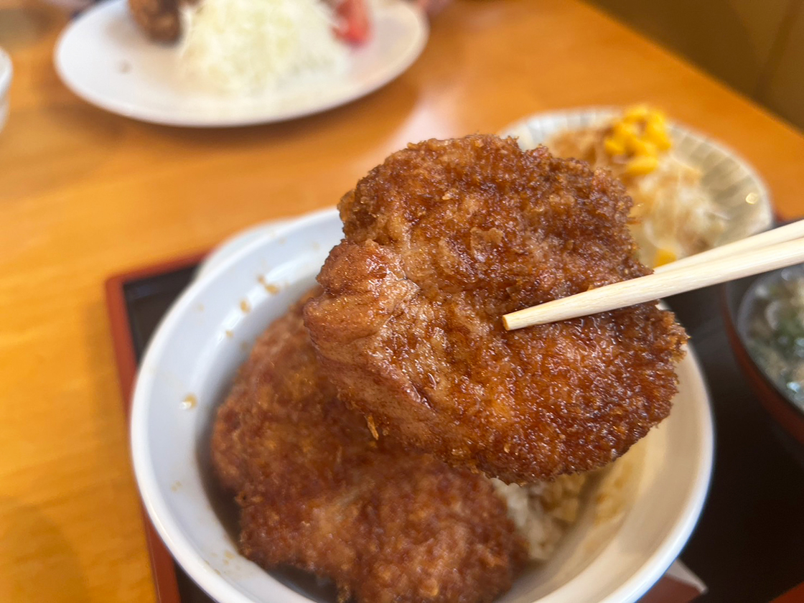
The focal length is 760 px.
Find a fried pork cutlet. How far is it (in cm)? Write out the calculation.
Pixel: (459, 299)
Edge pixels: (349, 193), (642, 434)
Span in pixels = sqrt((642 - 349)^2 + (434 - 193)^2) = 379 px
Real span ≈ 10.7 cm
Distance = focal length * real span / span in pixels = 760 * 10.7 / 379 = 21.5 cm
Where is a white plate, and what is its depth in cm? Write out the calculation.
Pixel: (691, 151)
Edge pixels: (522, 119), (771, 206)
Span in pixels = sqrt((771 - 522)^2 + (206 - 119)^2) = 264 px
Real span ≈ 13.1 cm
Distance = focal length * real span / span in pixels = 760 * 13.1 / 264 = 37.7 cm
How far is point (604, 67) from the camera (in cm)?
47.0
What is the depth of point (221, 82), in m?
0.441
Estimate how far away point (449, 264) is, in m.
0.214
